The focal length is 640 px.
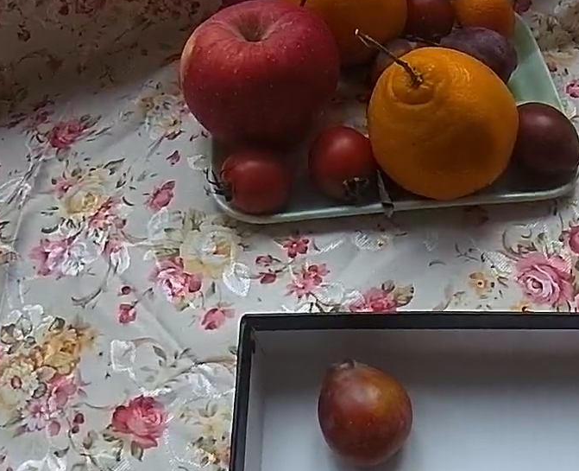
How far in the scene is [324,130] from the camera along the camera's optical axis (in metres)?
0.348

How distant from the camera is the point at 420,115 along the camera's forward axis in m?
0.270

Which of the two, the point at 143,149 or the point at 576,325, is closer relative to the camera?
the point at 576,325

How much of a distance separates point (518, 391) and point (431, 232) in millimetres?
90

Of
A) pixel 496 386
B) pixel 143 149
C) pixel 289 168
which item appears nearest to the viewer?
pixel 496 386

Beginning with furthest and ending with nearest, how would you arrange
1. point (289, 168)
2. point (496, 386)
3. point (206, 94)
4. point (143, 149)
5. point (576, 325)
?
1. point (143, 149)
2. point (289, 168)
3. point (206, 94)
4. point (496, 386)
5. point (576, 325)

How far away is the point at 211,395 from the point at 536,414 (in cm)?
14.3

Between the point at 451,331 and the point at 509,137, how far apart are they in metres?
0.096

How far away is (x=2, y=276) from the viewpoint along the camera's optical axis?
0.326m

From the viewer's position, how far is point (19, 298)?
0.319 meters

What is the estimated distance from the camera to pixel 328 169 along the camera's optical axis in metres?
0.307

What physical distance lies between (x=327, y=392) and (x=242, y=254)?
0.097 metres

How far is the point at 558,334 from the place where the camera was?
243mm

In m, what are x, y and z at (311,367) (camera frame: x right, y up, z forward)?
(0.010, -0.056, 0.272)

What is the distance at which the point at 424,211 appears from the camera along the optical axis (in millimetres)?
319

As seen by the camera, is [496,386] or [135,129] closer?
[496,386]

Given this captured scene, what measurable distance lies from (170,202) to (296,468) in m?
0.155

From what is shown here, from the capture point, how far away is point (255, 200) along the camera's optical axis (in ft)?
1.009

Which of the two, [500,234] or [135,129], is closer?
[500,234]

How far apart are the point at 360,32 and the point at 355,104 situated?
0.044 metres

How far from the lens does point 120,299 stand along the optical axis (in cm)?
31.0

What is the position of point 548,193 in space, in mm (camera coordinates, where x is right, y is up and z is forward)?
(128, 25, 302)

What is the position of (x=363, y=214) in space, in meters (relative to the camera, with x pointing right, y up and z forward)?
(0.037, 0.011, 0.321)
